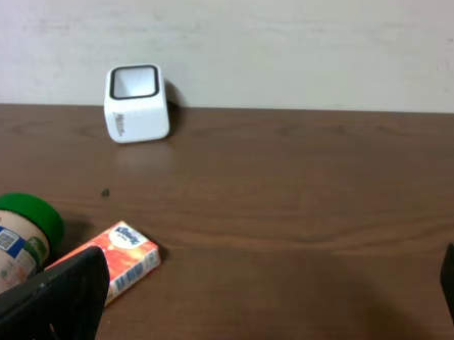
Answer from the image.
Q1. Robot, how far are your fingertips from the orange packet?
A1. 22.5 centimetres

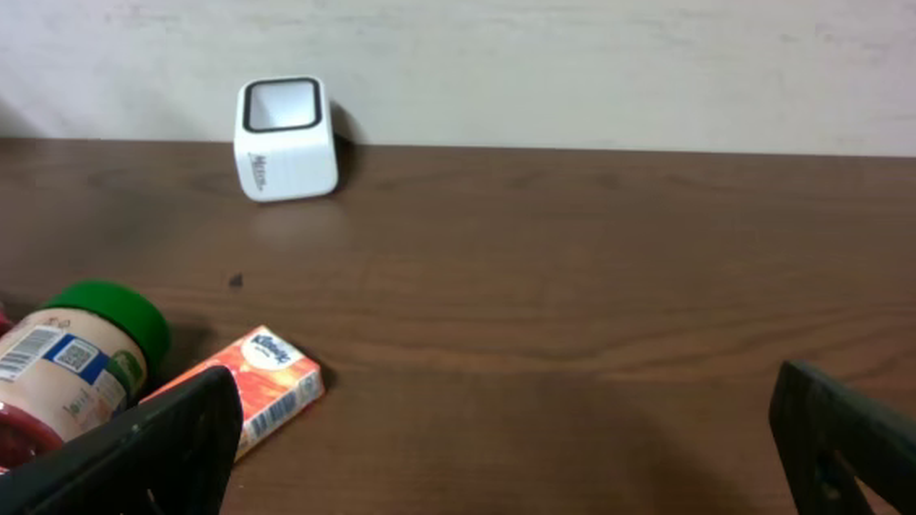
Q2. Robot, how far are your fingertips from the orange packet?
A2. 22.5 centimetres

